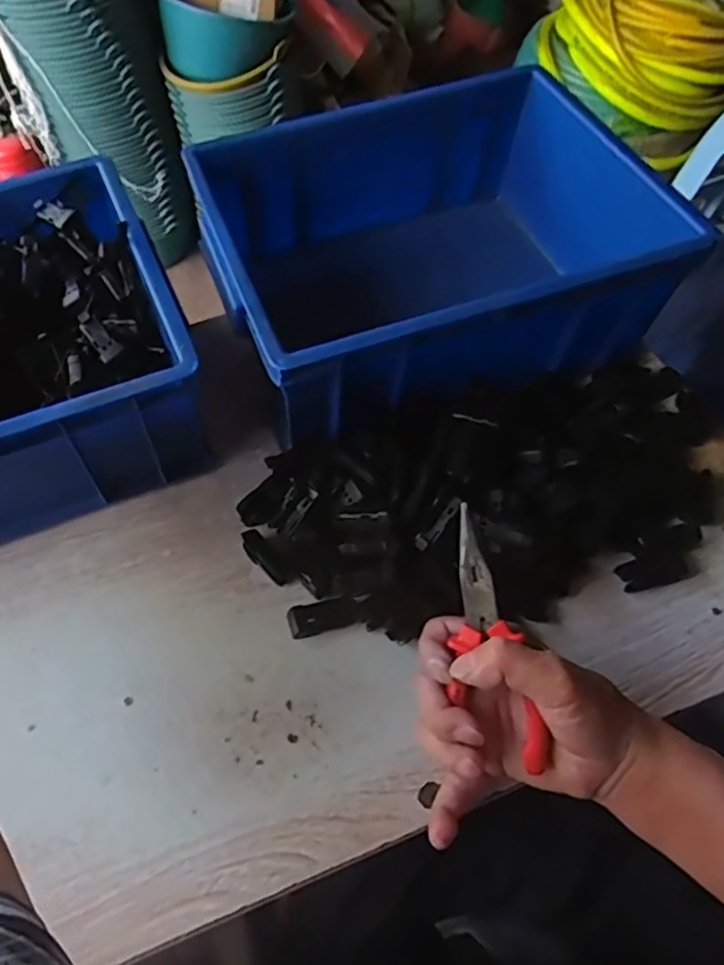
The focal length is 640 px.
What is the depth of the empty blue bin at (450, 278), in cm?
55.4
